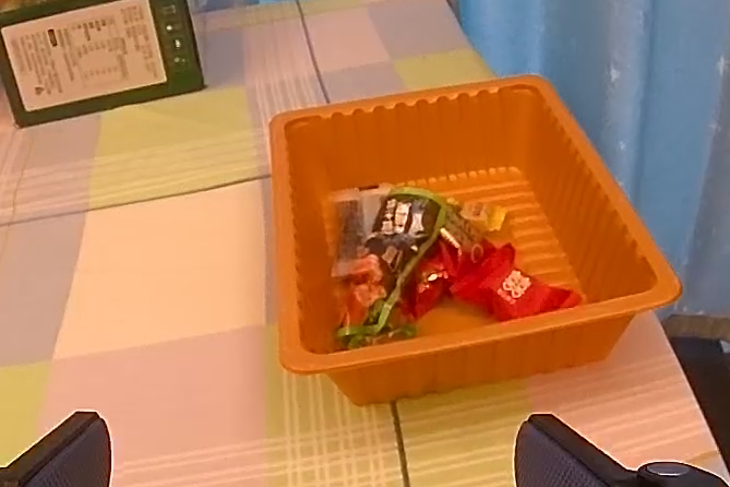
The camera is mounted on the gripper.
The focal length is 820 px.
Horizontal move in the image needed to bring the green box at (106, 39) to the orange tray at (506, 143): right.
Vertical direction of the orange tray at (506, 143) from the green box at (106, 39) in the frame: down
